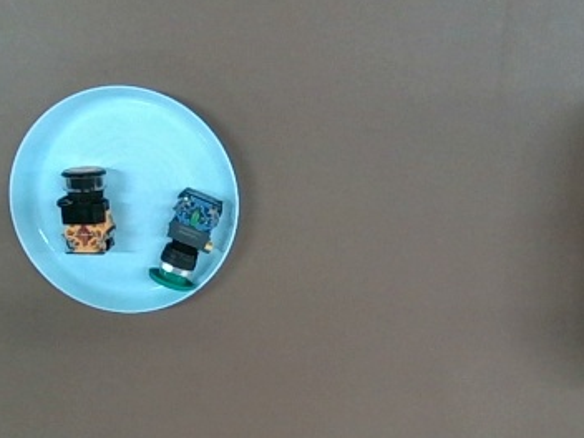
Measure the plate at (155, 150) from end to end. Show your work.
Actual size ≈ 18.4 cm
Edges: (10, 199), (238, 199)
Apparent size = 238 - 10 = 228 px
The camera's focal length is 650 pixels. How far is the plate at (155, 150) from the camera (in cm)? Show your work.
Depth = focal length × actual size / apparent size = 650 × 18.4 / 228 = 52.5 cm
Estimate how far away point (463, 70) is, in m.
0.506
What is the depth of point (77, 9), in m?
0.500
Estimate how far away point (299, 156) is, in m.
0.522
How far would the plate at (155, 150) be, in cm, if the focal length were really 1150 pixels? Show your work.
Depth = focal length × actual size / apparent size = 1150 × 18.4 / 228 = 92.8 cm
